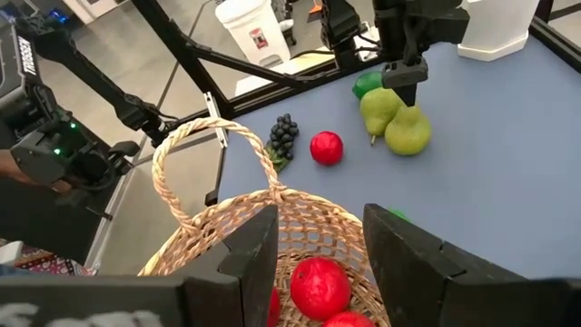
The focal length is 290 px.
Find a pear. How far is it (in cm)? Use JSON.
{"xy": [408, 131], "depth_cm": 49.9}
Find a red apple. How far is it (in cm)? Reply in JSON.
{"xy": [320, 281], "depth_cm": 37.2}
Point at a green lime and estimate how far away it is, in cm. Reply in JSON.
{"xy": [368, 82], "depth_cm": 62.2}
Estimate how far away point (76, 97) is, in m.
3.980
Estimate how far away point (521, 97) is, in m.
0.519
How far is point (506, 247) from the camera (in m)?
0.389
